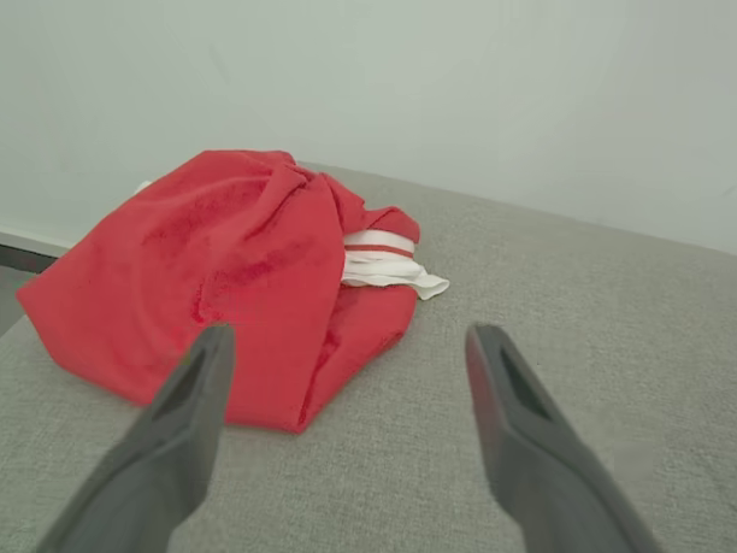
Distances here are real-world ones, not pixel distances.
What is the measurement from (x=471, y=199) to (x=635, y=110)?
0.799ft

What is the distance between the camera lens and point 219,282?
0.884ft

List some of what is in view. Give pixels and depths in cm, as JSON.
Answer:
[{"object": "garment", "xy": [229, 272], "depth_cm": 27.1}]

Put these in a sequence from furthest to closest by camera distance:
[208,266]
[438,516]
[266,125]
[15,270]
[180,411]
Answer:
[15,270], [266,125], [208,266], [438,516], [180,411]

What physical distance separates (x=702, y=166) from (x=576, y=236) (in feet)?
0.901

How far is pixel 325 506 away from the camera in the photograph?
0.230 meters

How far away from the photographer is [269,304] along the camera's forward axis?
0.269 metres

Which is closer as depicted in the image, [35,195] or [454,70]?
[454,70]

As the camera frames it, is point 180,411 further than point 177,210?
No

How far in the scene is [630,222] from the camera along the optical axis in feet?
2.162

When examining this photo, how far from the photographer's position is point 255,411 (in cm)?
24.7

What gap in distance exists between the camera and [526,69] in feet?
1.929

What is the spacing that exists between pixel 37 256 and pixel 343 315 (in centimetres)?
67.5

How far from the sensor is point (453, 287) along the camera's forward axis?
352 millimetres

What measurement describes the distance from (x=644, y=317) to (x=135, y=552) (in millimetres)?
348

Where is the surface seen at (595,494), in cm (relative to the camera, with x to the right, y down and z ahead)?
(2.6, 2.5, 6.9)

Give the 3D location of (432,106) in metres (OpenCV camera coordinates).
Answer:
(0.066, -0.178, 0.619)

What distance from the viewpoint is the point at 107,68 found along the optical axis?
2.104 ft
